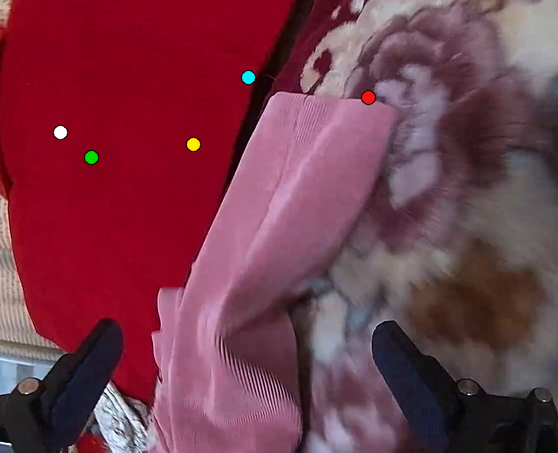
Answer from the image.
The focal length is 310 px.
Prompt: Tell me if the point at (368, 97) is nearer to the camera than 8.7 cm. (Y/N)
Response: N

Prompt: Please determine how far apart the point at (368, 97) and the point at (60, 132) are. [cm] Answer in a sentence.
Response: The distance of the point at (368, 97) from the point at (60, 132) is about 51.3 cm.

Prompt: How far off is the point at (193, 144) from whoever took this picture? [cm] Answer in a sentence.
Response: The z-distance from the camera to the point at (193, 144) is 39.6 cm.

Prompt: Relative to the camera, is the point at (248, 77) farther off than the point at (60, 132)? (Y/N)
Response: N

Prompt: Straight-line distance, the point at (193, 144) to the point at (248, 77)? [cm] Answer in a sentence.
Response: The Euclidean distance from the point at (193, 144) to the point at (248, 77) measures 12.2 cm.

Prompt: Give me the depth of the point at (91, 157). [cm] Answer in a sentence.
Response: The estimated depth of the point at (91, 157) from the camera is 44.8 cm.

